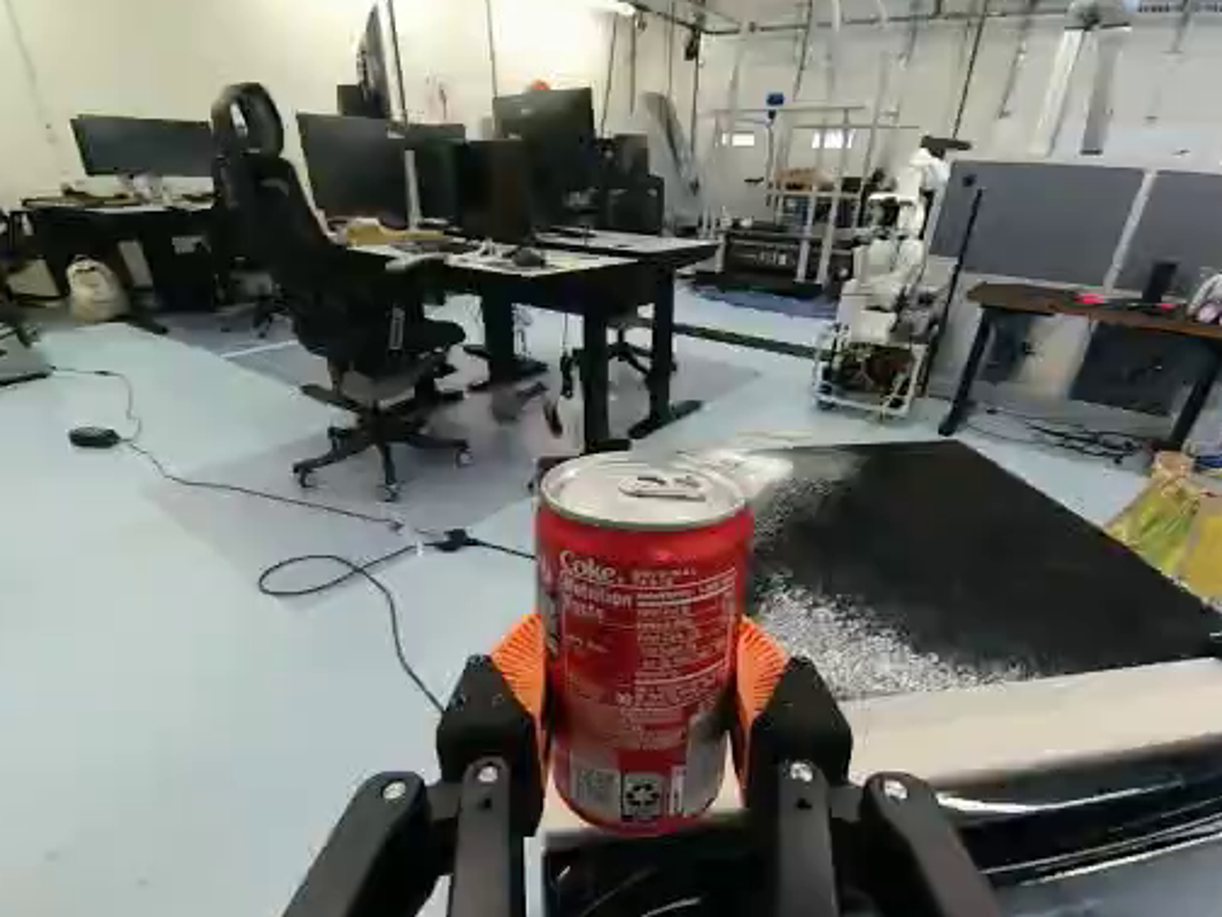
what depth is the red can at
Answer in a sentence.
The range from the camera to the red can is 14.2cm.

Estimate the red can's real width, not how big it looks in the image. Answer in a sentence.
The red can has a width of 4.9cm.

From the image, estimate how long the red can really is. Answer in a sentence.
The object referred to as the red can is roughly 10.7cm long.

